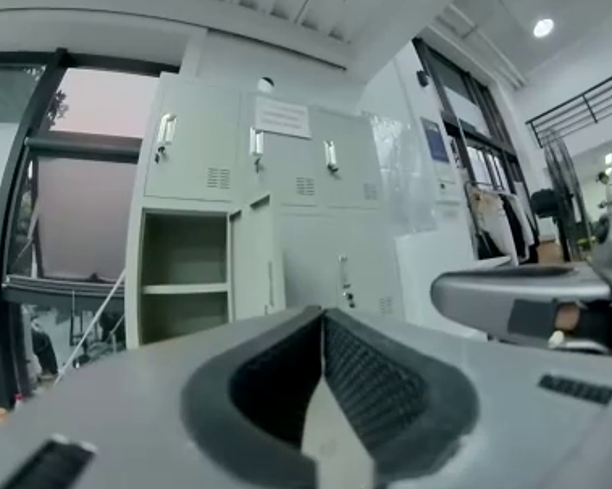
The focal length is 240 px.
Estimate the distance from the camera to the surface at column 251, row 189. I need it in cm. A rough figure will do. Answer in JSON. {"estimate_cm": 74}
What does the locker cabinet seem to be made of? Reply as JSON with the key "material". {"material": "metal"}
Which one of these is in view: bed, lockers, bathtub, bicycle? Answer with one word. Lockers
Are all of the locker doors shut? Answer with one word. No
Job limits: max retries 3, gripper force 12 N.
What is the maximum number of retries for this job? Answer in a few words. 3 retries
